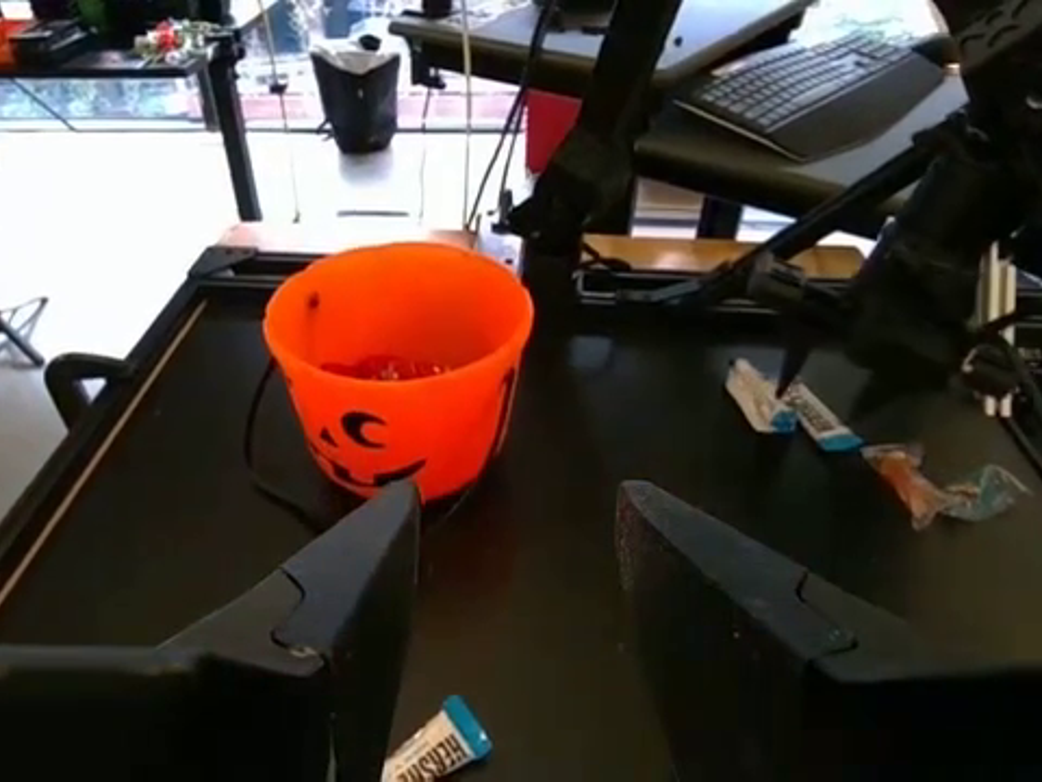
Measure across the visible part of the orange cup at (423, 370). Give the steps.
Physical size ≈ 14.5 cm
Edge pixels: (281, 365), (515, 374)
Apparent size = √((515 − 281)² + (374 − 365)²) = 234 px
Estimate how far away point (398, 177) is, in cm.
299.0
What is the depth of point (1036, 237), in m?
0.412
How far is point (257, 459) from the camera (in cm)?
55.2
